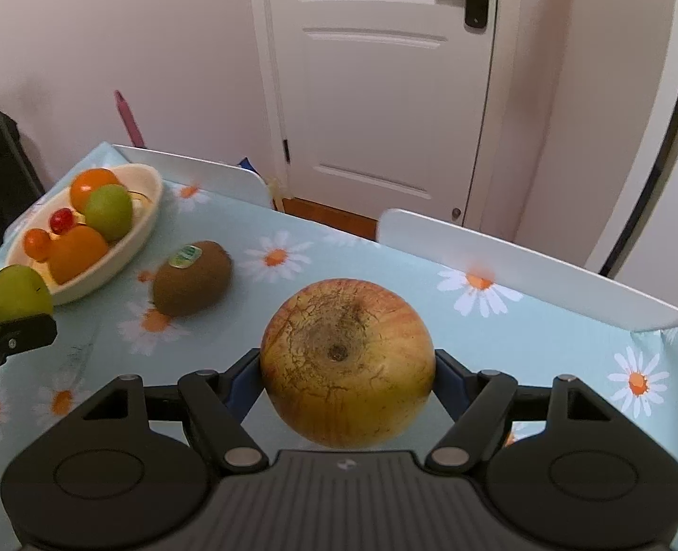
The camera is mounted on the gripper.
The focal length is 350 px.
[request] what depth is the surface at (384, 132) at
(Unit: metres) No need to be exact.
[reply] 1.14 m
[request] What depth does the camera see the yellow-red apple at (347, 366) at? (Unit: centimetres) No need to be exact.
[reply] 11 cm
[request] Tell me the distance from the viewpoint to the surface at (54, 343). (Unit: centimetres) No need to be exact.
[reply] 22 cm
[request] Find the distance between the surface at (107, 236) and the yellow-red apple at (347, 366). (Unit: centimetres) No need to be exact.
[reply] 27 cm
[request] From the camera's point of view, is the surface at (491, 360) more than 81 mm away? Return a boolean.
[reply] True
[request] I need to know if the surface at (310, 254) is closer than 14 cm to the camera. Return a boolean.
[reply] False
